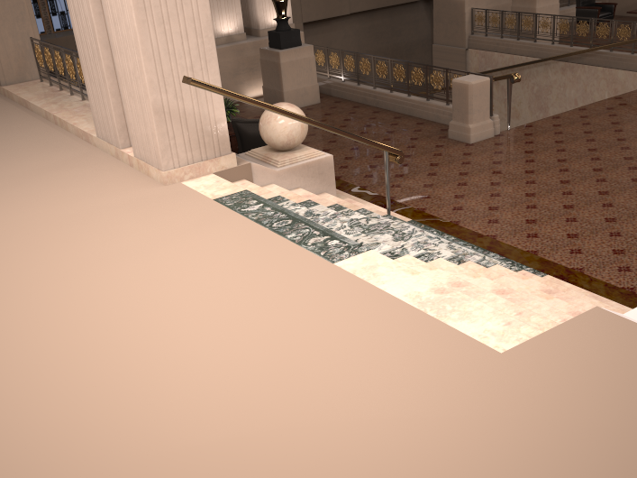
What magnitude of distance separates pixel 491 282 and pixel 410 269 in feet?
2.22

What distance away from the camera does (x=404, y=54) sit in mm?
25434

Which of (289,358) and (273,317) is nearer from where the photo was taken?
(289,358)

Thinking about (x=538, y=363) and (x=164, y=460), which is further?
(x=538, y=363)

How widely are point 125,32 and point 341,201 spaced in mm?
2533

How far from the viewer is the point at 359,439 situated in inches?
141

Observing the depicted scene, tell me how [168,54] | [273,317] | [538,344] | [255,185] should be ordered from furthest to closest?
[255,185] > [168,54] > [273,317] > [538,344]

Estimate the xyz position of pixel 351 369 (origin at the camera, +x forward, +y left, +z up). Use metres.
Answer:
(4.14, -0.18, -0.69)

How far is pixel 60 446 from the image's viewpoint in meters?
3.74

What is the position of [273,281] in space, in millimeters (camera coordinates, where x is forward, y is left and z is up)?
(5207, 295, -283)

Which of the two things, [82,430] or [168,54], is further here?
[168,54]

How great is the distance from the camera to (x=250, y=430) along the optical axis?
3722 mm

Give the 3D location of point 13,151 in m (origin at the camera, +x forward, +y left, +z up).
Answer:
(8.85, 3.33, 0.95)

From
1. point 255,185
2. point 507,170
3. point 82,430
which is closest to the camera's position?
point 82,430

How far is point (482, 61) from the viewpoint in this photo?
16757mm

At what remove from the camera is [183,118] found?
7194 mm

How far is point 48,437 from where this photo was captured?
3.82m

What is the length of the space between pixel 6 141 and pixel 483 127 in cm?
605

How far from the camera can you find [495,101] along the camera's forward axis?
16758 millimetres

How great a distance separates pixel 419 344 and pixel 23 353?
2.29m

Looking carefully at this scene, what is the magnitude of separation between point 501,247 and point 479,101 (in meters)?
3.63

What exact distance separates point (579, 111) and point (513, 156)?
229cm

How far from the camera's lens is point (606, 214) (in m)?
8.21
